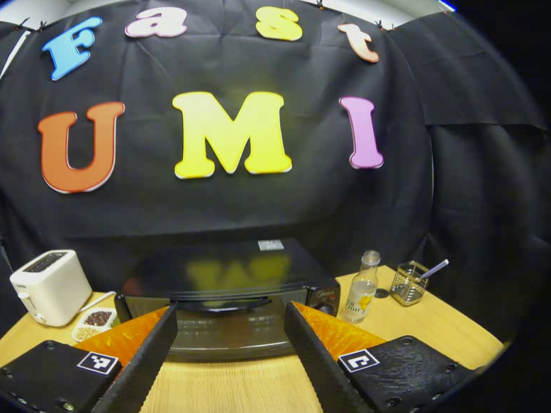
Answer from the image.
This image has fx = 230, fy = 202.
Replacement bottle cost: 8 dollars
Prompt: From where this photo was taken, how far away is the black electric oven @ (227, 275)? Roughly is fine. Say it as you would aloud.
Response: Thirty-two centimetres.

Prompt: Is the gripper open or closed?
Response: The gripper is open.

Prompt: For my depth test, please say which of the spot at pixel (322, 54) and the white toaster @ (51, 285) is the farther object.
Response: The spot at pixel (322, 54).

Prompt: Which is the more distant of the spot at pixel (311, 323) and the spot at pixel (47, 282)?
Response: The spot at pixel (47, 282).

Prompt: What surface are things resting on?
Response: A light wooden table

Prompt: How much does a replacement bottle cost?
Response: A replacement bottle costs 8 dollars.

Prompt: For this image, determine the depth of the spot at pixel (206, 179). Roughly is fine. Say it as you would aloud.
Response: Fifty-eight centimetres.

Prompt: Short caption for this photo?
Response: Gripper facing a tabletop oven

